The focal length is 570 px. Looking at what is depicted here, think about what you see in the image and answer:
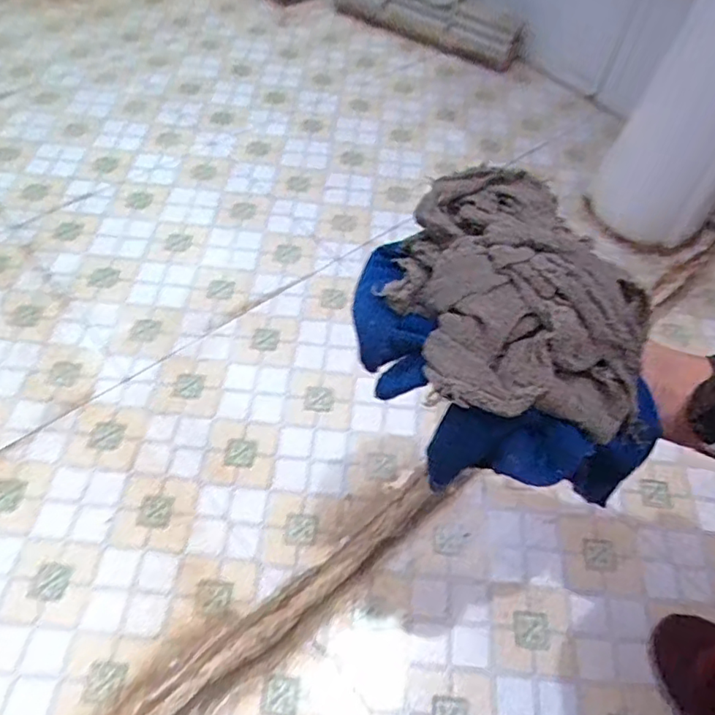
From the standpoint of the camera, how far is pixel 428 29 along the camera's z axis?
103.9 cm

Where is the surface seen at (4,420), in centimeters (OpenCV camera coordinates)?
(-35.3, 6.2, 57.2)

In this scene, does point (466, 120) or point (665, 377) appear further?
point (466, 120)

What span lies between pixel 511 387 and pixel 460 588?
0.305 meters

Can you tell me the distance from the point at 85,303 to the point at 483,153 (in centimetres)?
57.9

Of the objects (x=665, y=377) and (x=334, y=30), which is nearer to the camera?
(x=665, y=377)

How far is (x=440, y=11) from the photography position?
0.973 m

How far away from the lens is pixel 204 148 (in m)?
0.829

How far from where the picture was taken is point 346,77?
0.952 metres

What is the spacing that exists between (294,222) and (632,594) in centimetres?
56.6

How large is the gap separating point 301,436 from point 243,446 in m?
0.059

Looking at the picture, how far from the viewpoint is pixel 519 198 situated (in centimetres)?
31.4

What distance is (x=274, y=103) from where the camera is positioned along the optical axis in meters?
0.891

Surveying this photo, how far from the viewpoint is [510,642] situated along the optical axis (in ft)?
1.610

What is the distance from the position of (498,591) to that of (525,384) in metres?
0.310

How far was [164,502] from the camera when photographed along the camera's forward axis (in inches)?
21.22

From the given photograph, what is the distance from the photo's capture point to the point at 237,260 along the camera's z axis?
2.339 feet

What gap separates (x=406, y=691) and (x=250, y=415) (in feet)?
0.955

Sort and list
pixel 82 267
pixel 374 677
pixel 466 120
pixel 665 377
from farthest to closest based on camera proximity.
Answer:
pixel 466 120, pixel 82 267, pixel 374 677, pixel 665 377

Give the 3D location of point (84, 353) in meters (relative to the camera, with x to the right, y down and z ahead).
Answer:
(-0.298, -0.004, 0.626)

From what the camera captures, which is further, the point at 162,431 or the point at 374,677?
the point at 162,431

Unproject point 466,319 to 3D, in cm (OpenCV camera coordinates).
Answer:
(5.4, -1.9, 28.5)

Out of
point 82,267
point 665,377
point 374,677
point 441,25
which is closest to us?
point 665,377
